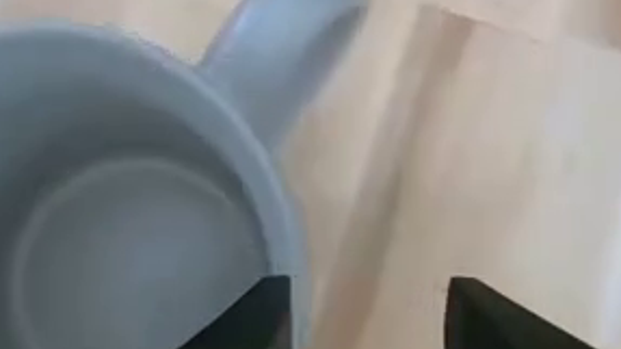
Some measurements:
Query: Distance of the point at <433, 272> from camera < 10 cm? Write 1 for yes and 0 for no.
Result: 0
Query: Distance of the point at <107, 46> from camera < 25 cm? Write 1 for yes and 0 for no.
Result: 1
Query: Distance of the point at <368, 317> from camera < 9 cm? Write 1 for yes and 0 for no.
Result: 0
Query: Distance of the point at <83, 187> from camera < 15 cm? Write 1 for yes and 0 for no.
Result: 0
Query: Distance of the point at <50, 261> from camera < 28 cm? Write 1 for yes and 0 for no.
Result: 1
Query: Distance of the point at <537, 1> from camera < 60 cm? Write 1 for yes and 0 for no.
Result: 1
